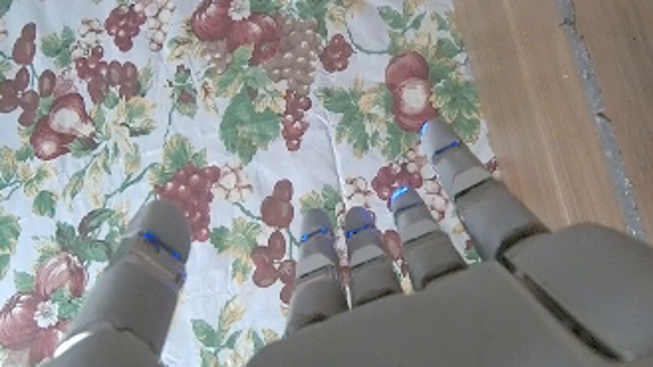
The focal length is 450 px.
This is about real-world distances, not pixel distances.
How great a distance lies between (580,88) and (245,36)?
1.404 ft

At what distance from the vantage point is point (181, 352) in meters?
0.523

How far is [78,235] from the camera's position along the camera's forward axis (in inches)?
22.50

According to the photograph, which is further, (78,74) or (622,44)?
(78,74)

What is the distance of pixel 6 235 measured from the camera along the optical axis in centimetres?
58.9

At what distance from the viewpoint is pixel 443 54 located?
537 mm

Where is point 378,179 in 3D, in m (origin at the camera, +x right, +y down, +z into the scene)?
(0.063, -0.004, 0.524)

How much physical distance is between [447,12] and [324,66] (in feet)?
0.541

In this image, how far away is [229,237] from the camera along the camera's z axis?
540 mm

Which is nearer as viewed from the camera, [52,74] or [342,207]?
[342,207]

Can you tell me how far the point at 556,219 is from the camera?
357 mm

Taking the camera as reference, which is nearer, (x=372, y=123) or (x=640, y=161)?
(x=640, y=161)

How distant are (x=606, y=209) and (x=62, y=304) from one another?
0.581 metres

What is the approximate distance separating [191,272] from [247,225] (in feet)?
0.271

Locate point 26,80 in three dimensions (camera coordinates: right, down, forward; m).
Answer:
(-0.396, -0.126, 0.630)

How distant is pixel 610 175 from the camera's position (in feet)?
0.839

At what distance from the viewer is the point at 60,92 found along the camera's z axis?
0.617 meters

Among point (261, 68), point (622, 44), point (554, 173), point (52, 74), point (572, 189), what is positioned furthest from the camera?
point (52, 74)

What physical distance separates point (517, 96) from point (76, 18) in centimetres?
58.0

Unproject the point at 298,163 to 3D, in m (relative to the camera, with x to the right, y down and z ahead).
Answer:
(-0.031, -0.021, 0.543)

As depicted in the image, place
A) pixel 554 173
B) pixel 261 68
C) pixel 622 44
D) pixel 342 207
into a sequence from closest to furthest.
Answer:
pixel 622 44, pixel 554 173, pixel 342 207, pixel 261 68

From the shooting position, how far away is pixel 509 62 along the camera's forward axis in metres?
0.385

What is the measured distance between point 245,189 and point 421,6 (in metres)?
0.302
